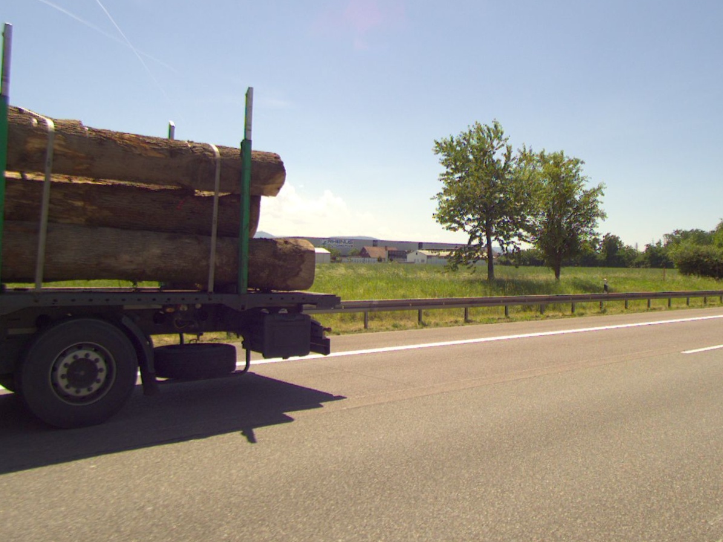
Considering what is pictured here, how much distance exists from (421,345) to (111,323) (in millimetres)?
6947

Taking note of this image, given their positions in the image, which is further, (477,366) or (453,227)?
(453,227)

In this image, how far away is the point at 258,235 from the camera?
765cm

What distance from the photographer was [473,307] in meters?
21.4

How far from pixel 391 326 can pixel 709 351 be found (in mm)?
7422

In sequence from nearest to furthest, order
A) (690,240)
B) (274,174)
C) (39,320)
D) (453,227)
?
(39,320), (274,174), (453,227), (690,240)

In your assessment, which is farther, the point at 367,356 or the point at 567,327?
the point at 567,327

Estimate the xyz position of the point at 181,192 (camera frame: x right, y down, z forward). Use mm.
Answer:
(-2049, -869, 6962)

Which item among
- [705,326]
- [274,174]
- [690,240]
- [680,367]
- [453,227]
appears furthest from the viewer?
[690,240]

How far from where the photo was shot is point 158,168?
642 centimetres

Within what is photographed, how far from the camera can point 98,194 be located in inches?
248

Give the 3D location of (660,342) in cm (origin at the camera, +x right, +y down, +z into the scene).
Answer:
(638, 146, 1253)

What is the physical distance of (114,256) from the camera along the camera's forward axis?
240 inches

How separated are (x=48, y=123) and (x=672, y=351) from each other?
34.7ft

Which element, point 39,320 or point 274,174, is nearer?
point 39,320

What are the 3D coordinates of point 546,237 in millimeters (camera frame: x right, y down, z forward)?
(9704, -1680, 31064)

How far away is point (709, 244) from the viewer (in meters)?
41.9

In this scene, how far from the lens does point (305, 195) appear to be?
7.85 m

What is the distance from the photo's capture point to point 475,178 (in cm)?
2767

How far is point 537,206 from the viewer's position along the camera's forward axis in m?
27.9

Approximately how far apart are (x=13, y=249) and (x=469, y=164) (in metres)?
23.9

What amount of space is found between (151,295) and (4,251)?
4.45 ft

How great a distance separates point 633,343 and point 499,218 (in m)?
17.0
